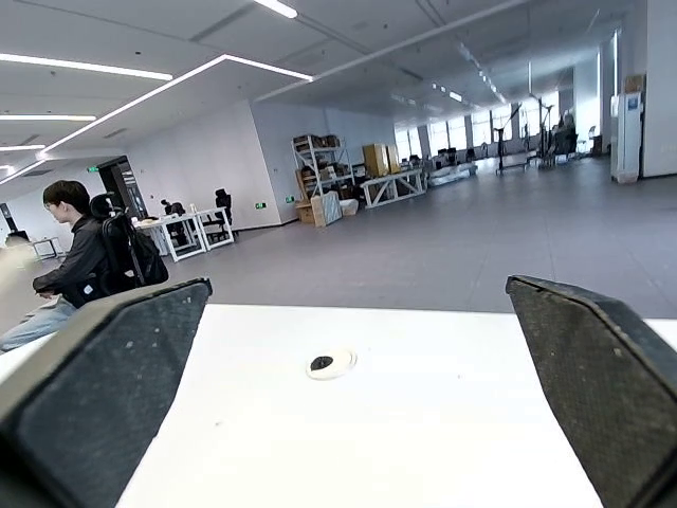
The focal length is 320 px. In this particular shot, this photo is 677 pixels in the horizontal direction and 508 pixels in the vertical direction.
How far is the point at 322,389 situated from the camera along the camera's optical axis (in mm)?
333

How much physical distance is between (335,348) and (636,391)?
36.5cm

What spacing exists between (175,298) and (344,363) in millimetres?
309

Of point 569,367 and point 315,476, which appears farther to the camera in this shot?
point 315,476

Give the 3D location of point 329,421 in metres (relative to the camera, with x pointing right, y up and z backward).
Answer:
(-0.020, -0.137, -0.290)

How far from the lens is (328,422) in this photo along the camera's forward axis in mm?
288

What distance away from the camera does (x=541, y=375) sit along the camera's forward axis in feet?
0.271

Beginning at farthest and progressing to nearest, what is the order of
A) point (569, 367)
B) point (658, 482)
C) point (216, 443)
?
point (216, 443) > point (569, 367) > point (658, 482)

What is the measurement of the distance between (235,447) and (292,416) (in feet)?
0.176

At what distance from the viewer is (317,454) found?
0.258 meters

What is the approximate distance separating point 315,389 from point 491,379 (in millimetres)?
172

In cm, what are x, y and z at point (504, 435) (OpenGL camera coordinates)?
(11.4, -12.4, -24.1)

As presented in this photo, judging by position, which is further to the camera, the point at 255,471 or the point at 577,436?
the point at 255,471

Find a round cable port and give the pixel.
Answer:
(331, 363)

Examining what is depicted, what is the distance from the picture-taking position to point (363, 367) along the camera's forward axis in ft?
1.161

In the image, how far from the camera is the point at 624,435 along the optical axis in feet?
0.181

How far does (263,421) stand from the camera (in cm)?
30.7

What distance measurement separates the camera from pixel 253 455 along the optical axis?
0.269m
